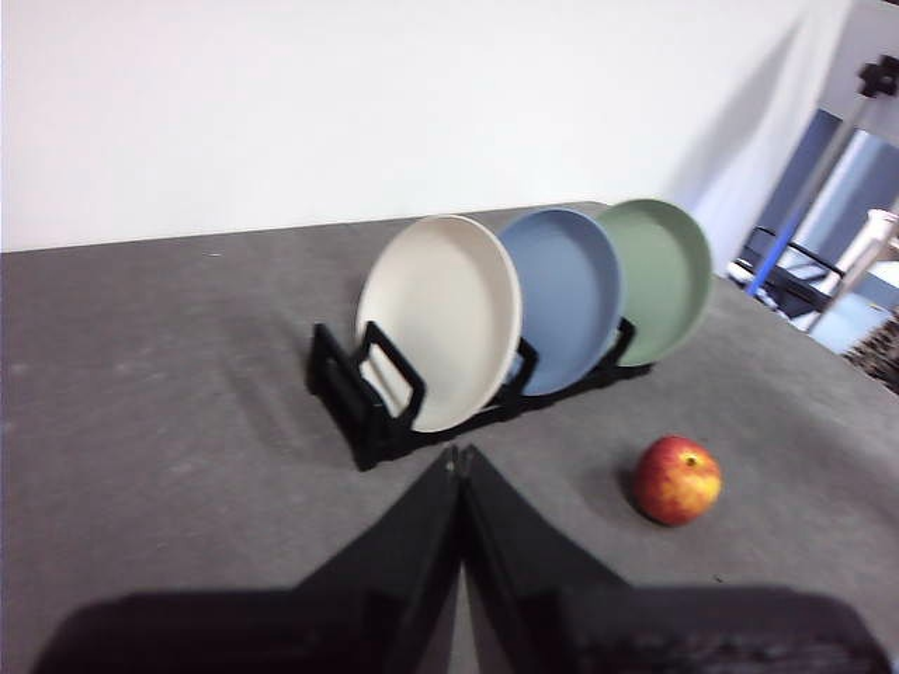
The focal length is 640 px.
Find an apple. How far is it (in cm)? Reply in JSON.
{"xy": [679, 476], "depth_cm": 55.6}
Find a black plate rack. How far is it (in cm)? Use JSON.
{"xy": [379, 435], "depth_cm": 55.9}
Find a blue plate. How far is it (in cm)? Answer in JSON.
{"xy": [563, 256], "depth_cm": 67.4}
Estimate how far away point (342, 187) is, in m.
0.88
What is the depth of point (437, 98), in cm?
87.0
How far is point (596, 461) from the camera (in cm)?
63.7
